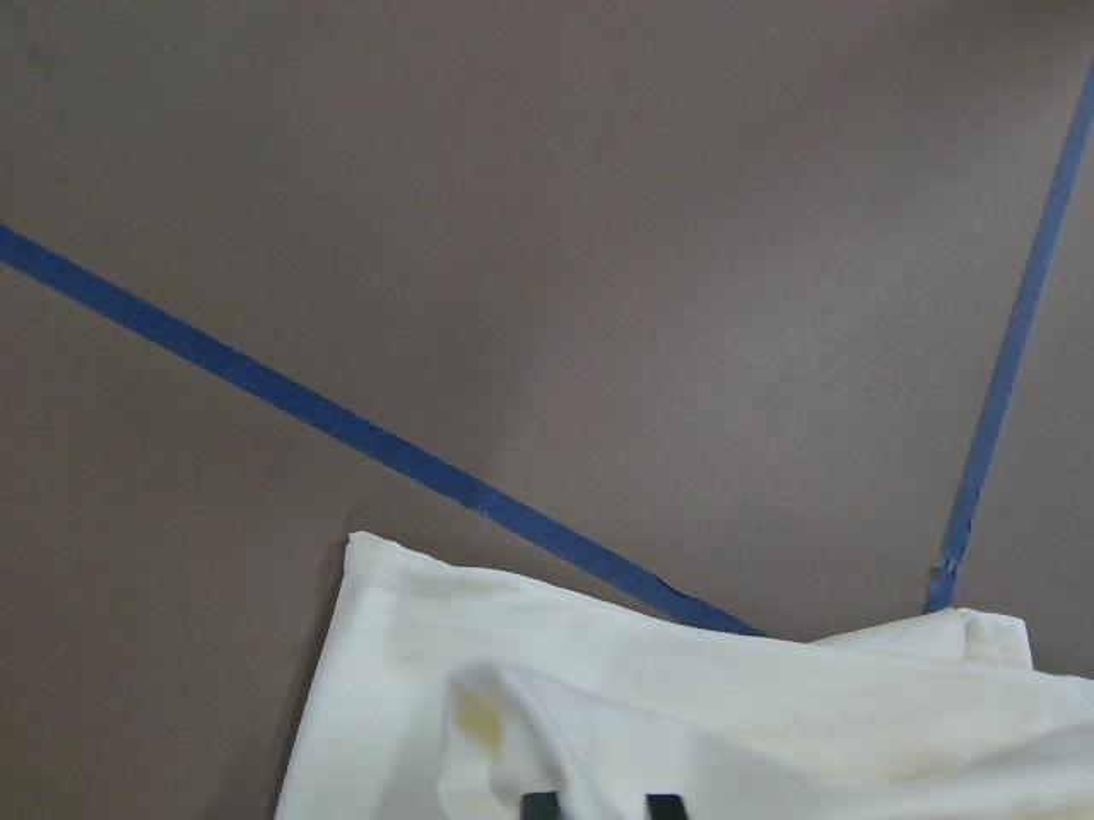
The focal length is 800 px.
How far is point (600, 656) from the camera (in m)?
0.25
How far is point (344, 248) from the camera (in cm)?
26.6
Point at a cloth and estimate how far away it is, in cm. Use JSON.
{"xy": [472, 691], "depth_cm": 20.7}
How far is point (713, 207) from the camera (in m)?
0.30
